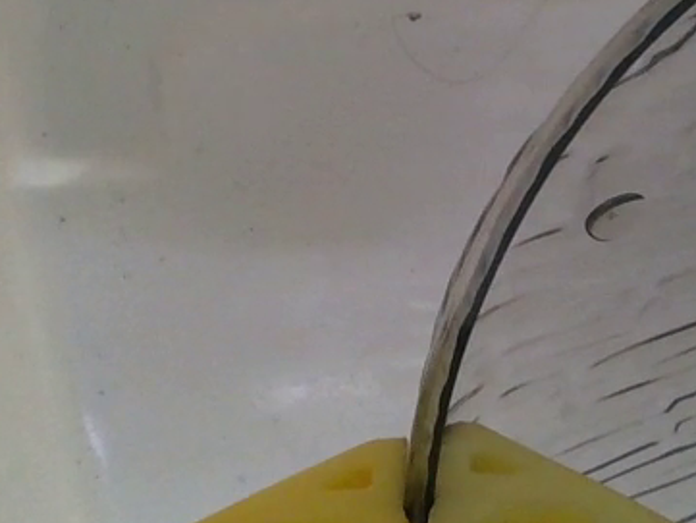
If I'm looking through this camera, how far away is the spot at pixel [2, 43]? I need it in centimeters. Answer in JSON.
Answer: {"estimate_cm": 11.4}
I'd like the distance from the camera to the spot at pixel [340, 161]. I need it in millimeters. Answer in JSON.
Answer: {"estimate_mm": 120}
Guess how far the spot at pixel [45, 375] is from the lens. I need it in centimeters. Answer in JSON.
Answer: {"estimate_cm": 13.3}
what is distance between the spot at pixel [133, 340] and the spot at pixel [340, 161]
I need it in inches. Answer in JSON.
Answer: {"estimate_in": 1.8}
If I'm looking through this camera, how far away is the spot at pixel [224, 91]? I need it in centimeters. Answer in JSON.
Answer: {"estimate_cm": 11.6}
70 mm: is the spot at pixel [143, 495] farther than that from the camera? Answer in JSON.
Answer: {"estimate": true}
